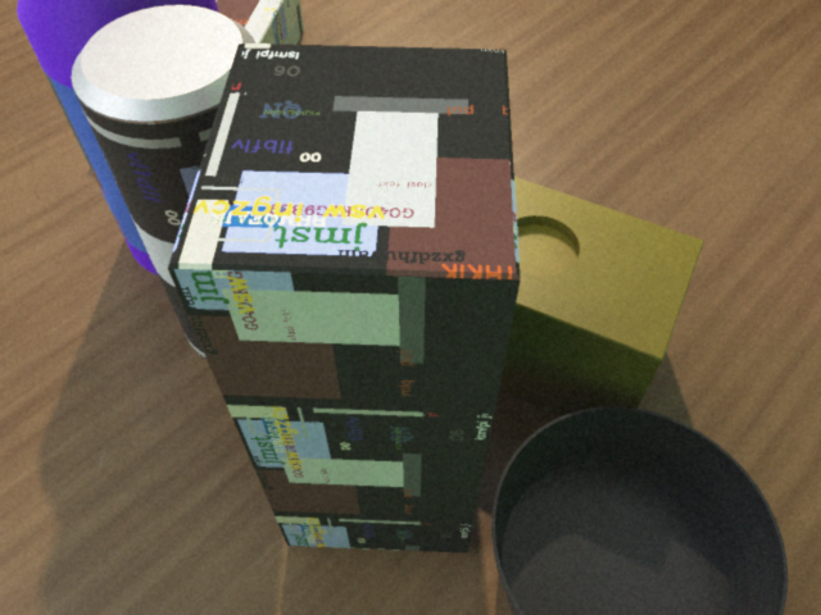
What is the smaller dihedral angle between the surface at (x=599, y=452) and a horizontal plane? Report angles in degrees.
79
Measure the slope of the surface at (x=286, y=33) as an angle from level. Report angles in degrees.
90
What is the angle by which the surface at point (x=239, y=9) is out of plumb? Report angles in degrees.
90
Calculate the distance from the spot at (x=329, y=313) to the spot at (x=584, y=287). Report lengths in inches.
5
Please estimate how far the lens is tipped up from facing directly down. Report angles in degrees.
36
